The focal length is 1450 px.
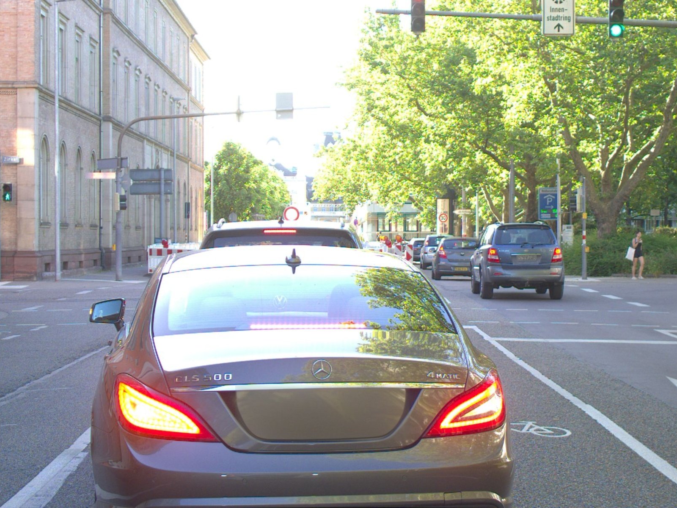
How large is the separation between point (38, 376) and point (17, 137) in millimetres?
29807

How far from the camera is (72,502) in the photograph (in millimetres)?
8258

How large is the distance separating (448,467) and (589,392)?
8519 mm

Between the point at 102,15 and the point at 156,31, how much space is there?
499 inches

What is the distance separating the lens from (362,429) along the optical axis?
5.71m

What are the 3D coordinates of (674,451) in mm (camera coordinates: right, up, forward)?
(2383, -1392, 10267)

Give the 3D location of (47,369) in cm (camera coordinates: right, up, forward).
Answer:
(-330, -131, 1647)

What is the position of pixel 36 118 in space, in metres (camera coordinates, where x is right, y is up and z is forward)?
(-9.23, 4.09, 44.31)

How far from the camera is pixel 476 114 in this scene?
65648mm

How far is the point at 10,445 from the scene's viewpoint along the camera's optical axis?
1053 cm

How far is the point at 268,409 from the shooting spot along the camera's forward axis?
18.7 ft

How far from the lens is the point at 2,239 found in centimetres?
4448

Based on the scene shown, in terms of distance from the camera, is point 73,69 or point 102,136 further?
point 102,136

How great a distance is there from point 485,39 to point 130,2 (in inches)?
581

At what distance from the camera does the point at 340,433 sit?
5795mm

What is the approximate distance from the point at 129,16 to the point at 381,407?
5382 centimetres

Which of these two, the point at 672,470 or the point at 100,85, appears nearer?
the point at 672,470

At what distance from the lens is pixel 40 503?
827 centimetres

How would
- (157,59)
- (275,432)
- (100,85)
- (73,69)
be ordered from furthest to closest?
(157,59), (100,85), (73,69), (275,432)

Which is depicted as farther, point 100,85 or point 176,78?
point 176,78

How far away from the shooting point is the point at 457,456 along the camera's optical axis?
5.74 meters

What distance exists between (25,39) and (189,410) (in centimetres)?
4037

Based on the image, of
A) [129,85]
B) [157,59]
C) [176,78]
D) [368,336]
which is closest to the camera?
[368,336]
